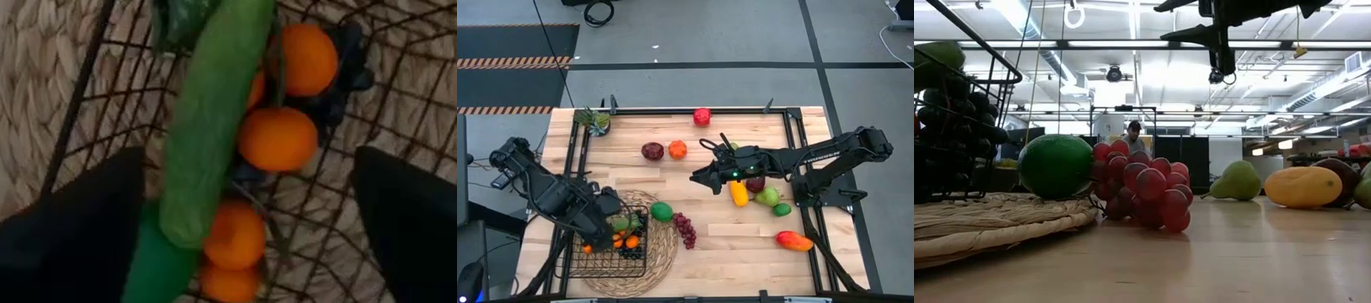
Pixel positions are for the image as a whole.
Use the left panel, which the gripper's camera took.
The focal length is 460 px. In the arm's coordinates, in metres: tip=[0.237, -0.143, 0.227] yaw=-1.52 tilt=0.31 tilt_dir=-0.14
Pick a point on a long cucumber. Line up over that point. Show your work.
Long cucumber: pixel (212, 107)
Spot straight below the gripper: (221, 118)
Offset right in the image ~ -0.004 m
Offset up in the image ~ 0.005 m
Image right, in the arm's axes = (cos(yaw), sin(yaw)) = (cos(-1.52), sin(-1.52)) = (0.051, -0.999)
Image up, in the arm's axes = (-sin(yaw), cos(yaw)) = (0.999, 0.051)
Move = offset right * image right + offset up * image up = -0.004 * (0.051, -0.999) + 0.005 * (0.999, 0.051) = (0.005, 0.004) m
New position = tip + move = (0.237, -0.143) + (0.005, 0.004) = (0.242, -0.139) m
Distance to move = sqrt(0.005**2 + 0.004**2) = 0.006 m
Already lined up (within 0.02 m)? 0.006 < 0.02, so yes
